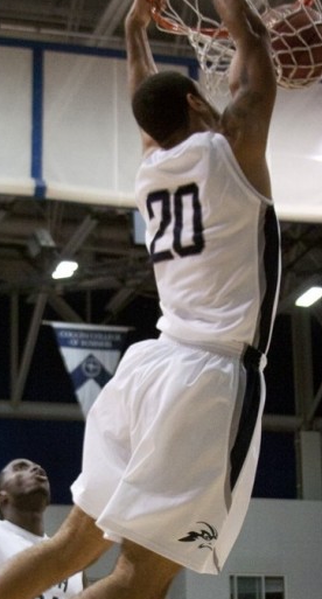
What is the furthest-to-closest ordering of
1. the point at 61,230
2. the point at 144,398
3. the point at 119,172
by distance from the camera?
the point at 61,230 > the point at 119,172 > the point at 144,398

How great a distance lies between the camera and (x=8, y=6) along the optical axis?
1988 centimetres

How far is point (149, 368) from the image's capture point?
12.4 ft

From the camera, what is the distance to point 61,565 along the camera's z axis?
3883 mm

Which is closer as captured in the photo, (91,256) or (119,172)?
(119,172)

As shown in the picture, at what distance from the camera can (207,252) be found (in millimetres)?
3918

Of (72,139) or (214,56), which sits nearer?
(214,56)

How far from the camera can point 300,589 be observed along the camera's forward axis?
26.4 meters

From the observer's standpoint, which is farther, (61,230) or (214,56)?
(61,230)

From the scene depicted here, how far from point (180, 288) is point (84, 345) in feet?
50.6

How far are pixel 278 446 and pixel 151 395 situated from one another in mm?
24648

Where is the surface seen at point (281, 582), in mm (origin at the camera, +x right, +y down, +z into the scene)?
(2418, 5646, 26399)

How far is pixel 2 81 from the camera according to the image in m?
14.3

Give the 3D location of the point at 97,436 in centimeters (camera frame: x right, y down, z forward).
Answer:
(-18, 40, 385)

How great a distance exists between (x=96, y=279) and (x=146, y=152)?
63.5ft

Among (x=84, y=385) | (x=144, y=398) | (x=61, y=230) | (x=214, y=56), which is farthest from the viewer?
(x=61, y=230)

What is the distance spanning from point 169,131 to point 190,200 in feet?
0.86

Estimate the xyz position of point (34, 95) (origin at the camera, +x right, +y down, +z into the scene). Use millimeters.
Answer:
(-1354, -2180, 14318)

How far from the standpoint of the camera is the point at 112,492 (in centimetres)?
376

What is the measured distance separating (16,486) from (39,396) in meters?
21.8

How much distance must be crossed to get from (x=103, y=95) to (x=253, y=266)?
10.9 meters

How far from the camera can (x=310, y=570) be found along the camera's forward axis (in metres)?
26.6

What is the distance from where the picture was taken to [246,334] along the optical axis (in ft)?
12.7
